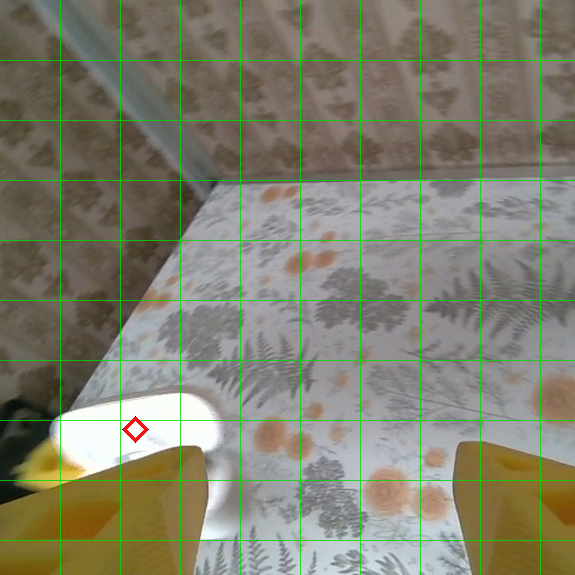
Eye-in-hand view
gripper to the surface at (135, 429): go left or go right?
Looks like left.
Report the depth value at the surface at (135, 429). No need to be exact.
0.15 metres.
